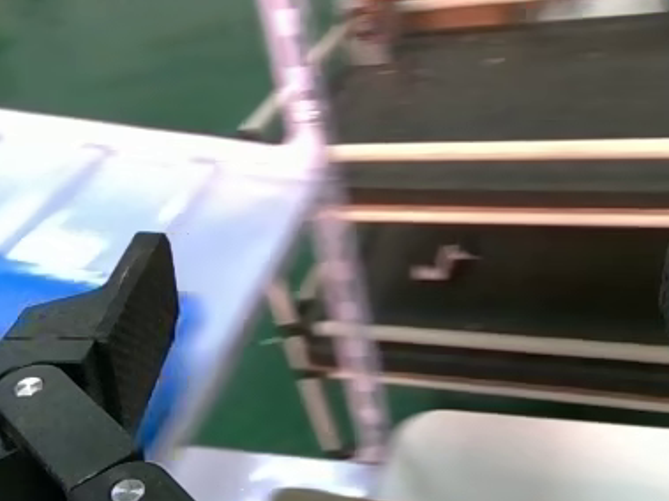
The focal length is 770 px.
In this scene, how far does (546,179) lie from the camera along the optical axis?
1.135m

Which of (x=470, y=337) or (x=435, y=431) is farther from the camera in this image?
(x=470, y=337)

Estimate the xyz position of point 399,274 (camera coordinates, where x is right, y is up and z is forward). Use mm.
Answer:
(141, -49, 1641)

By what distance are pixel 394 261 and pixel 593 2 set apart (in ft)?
2.487

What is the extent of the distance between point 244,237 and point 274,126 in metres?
0.855

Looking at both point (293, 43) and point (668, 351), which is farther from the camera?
point (668, 351)

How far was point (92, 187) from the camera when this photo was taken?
0.691 m

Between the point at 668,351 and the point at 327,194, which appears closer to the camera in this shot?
the point at 327,194

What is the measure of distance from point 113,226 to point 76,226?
0.032m

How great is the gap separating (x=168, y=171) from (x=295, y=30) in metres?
0.186

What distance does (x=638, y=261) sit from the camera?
1.512 m

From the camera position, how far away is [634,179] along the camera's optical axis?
3.555 ft

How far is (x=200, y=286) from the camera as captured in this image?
1.856ft

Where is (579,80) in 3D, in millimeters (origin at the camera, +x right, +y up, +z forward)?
(461, 320, 1406)

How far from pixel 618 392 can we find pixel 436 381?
0.335 meters

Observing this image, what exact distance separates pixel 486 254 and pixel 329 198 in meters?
1.001

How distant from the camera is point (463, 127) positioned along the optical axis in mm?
1357

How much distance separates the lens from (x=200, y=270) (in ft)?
1.914

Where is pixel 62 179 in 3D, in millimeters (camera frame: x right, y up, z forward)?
(-244, 65, 701)

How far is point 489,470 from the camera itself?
75.9 cm

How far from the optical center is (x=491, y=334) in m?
1.418
